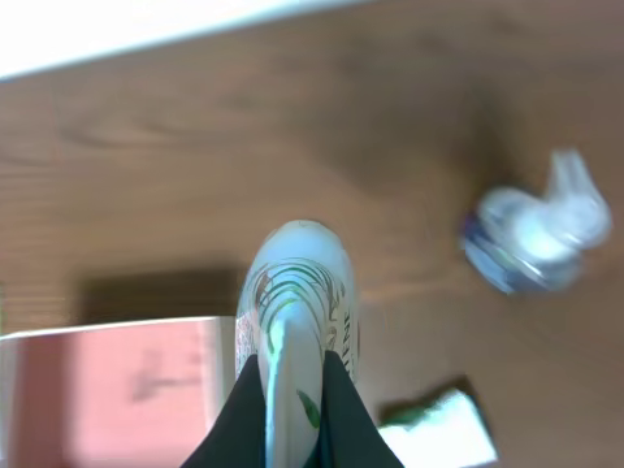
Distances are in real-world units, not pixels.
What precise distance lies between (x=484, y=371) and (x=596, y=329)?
107 millimetres

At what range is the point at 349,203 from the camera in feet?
1.438

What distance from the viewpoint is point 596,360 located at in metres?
0.385

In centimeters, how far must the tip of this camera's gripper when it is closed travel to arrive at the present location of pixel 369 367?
32.8

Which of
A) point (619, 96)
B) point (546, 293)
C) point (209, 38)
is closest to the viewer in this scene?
point (546, 293)

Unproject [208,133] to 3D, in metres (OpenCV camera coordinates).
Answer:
(-0.117, -0.114, 0.471)

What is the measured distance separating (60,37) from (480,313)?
21.45 inches

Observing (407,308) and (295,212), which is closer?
(407,308)

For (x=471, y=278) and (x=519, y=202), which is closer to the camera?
(x=519, y=202)

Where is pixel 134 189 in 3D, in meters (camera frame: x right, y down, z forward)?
(-0.200, -0.051, 0.467)

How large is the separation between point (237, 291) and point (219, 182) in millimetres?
121

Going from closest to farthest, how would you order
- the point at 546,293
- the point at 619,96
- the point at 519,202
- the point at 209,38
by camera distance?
the point at 519,202, the point at 546,293, the point at 619,96, the point at 209,38

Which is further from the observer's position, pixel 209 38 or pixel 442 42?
pixel 209 38

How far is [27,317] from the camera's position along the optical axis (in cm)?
45.1

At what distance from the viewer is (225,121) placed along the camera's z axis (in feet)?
1.549

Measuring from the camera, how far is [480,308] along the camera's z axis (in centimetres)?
40.4

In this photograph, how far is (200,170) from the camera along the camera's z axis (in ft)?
1.520

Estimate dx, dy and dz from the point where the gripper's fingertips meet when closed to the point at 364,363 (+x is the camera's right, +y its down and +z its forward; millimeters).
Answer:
(54, 89, 310)

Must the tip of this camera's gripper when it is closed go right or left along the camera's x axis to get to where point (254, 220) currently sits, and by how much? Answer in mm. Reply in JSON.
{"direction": "left", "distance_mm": 58}

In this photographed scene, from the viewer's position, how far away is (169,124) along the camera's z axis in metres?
0.479

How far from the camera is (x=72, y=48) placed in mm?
492

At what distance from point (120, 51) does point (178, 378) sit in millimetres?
393

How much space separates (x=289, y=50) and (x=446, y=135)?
202 mm

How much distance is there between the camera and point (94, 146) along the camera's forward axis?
483 millimetres

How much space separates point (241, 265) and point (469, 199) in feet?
0.790

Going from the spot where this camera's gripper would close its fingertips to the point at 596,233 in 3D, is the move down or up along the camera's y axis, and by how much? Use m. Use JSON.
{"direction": "up", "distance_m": 0.035}

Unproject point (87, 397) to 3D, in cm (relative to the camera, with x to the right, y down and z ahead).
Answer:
(-23.2, 16.9, 42.5)
